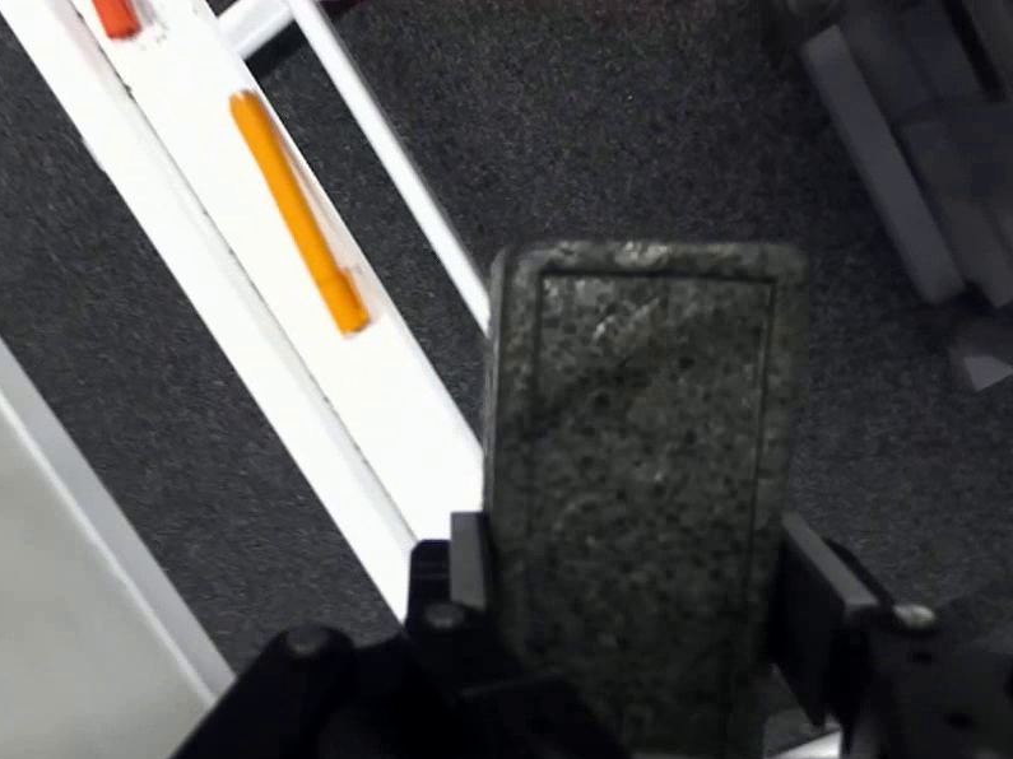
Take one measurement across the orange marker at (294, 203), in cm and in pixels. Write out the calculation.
Real span ≈ 13.7 cm
Opposite edges: (239, 92), (358, 330)
Span in the image = √((358 − 239)² + (330 − 92)²) = 266 px
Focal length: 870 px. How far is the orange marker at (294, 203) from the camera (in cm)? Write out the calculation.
Distance from the camera = focal length × real span ÷ span in the image = 870 × 13.7 ÷ 266 = 44.8 cm
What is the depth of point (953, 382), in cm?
117.3
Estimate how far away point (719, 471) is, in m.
0.147
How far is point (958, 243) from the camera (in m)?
1.057
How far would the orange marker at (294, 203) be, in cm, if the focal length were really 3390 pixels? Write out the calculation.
Distance from the camera = focal length × real span ÷ span in the image = 3390 × 13.7 ÷ 266 = 174.6 cm
